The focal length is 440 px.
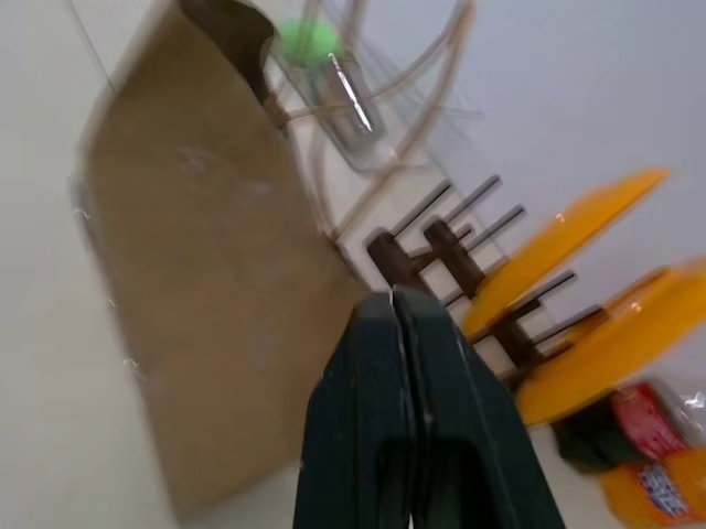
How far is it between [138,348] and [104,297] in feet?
0.12

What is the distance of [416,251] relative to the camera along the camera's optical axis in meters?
0.44

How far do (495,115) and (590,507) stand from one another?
0.44m

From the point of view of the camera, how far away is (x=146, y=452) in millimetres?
206

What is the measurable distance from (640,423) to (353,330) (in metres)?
0.38

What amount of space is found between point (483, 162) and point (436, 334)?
0.54 m

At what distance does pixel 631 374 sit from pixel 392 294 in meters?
0.24

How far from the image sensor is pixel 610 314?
0.31m

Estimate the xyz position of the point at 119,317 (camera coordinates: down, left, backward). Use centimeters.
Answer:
(2.8, 12.2, -23.1)

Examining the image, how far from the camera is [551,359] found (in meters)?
0.32

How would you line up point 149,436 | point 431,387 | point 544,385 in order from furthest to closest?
1. point 544,385
2. point 149,436
3. point 431,387

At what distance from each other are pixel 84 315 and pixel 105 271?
2.8 centimetres

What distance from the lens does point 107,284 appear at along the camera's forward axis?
238mm

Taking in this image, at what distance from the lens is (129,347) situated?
0.742 ft

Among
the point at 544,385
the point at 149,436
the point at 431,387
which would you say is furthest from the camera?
the point at 544,385

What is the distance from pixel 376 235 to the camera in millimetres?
425

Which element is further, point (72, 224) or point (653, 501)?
point (653, 501)

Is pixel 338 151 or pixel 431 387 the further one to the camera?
pixel 338 151

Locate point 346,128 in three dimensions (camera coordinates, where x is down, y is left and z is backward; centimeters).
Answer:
(-14.5, 0.2, -46.5)

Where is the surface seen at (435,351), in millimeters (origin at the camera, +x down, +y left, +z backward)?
(14, -14, -69)

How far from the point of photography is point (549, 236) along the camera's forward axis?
0.29 m

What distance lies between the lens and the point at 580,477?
0.40 metres

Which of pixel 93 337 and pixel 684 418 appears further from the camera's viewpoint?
pixel 684 418
